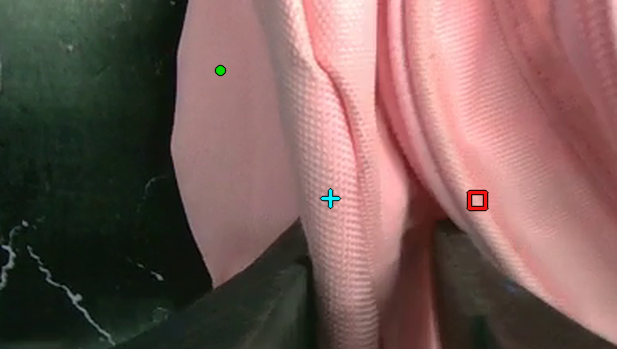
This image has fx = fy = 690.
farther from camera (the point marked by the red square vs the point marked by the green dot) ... the point marked by the green dot
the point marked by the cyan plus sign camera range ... 0.115 m
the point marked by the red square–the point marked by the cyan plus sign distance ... 0.028 m
